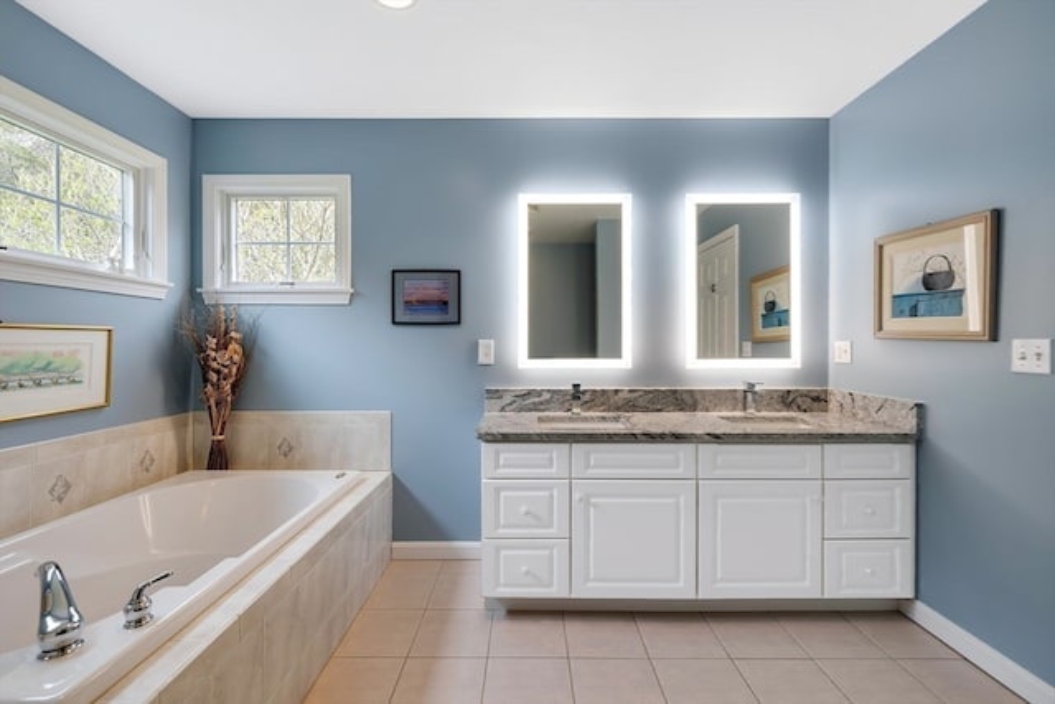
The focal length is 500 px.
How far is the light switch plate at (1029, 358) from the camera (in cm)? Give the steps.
Opposite edges: (1010, 356), (1051, 356)
Physical size ≈ 12.9 cm
Size in the image = 1051 - 1010 = 41 px
Depth = focal length · physical size / size in the image = 500 · 12.9 / 41 = 157.3 cm
